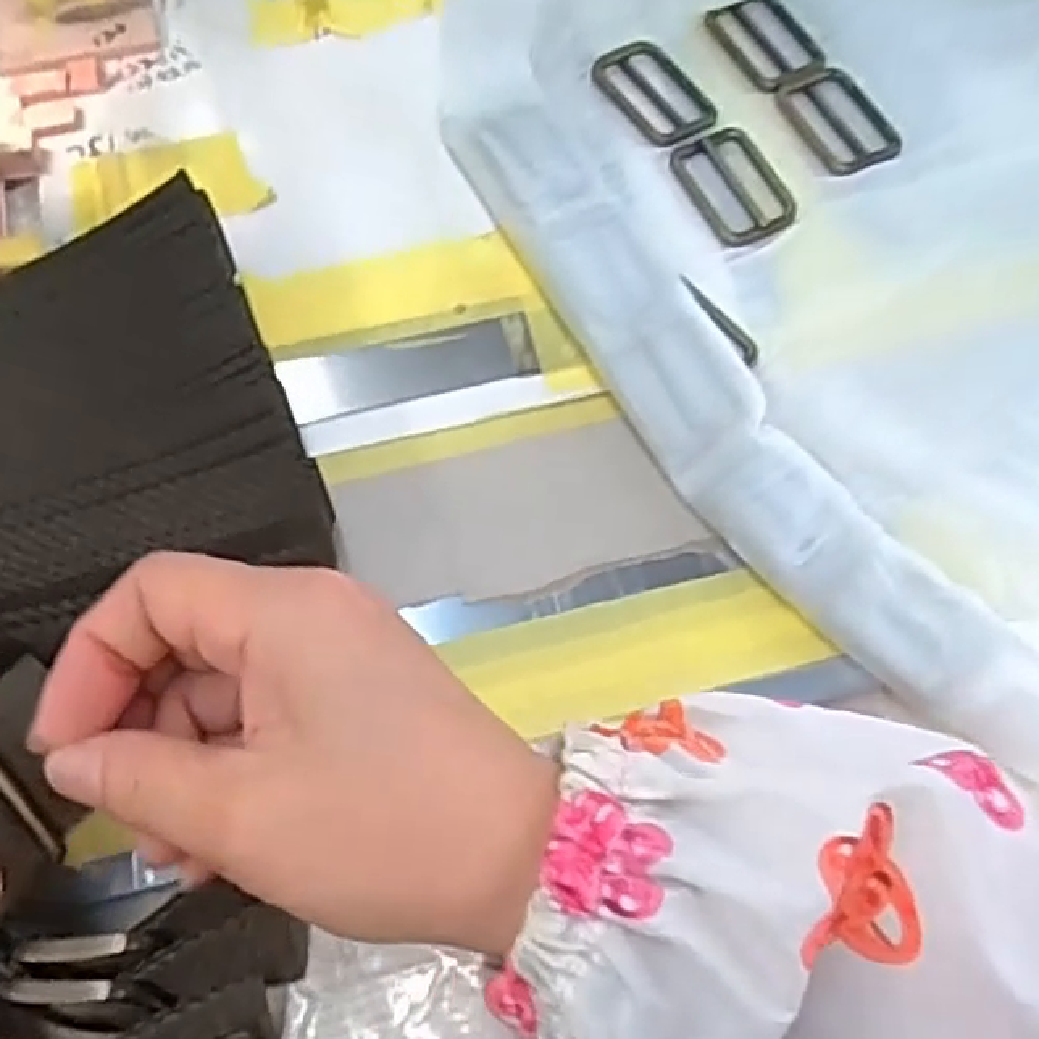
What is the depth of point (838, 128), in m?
0.35
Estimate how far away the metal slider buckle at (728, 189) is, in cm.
34.3
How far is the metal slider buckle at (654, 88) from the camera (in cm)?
35.8
